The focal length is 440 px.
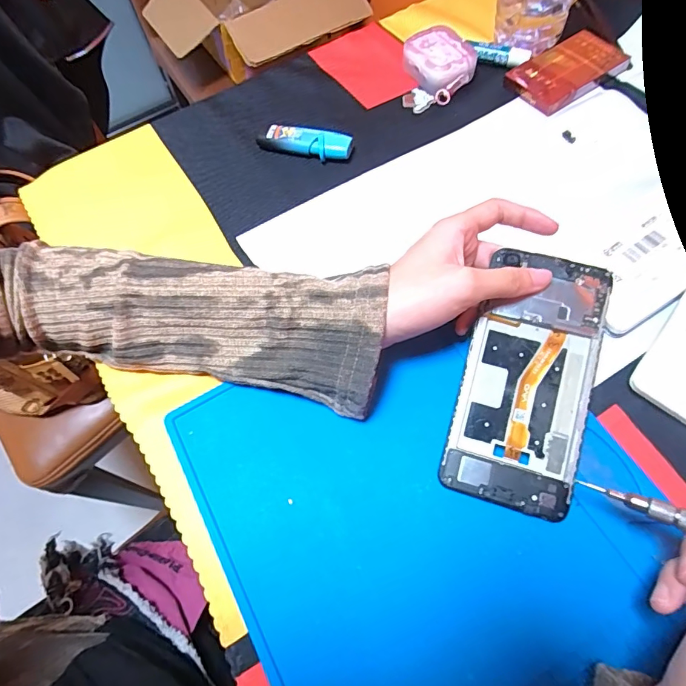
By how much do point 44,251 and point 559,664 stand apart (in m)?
0.37

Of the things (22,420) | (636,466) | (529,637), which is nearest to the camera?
(529,637)

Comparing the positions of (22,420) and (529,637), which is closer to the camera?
(529,637)

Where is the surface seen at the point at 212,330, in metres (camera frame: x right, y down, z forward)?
(-0.082, -0.008, 0.277)

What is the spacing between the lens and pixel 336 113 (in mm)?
407

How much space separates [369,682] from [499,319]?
0.676 ft

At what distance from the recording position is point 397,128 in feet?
1.30

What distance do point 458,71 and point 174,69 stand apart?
0.98 m

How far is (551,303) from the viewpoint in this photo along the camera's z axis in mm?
265

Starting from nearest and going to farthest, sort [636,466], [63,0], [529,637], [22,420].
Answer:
1. [529,637]
2. [636,466]
3. [22,420]
4. [63,0]

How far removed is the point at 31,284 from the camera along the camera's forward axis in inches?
10.70

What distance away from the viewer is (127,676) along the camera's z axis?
12.04 inches

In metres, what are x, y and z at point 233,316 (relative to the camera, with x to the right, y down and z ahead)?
(-0.067, -0.016, 0.269)

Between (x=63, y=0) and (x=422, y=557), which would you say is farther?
(x=63, y=0)

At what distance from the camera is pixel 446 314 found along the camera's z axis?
24.7cm

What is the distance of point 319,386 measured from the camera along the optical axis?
0.864 ft

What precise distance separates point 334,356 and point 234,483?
98mm

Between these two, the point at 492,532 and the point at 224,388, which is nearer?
the point at 492,532

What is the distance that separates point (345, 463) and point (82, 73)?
77.7 centimetres

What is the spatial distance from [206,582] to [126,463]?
65.7 centimetres

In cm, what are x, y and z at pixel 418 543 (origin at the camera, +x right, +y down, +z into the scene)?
(4.2, 11.1, 24.5)

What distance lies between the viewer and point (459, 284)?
0.795ft

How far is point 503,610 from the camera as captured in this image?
9.00 inches
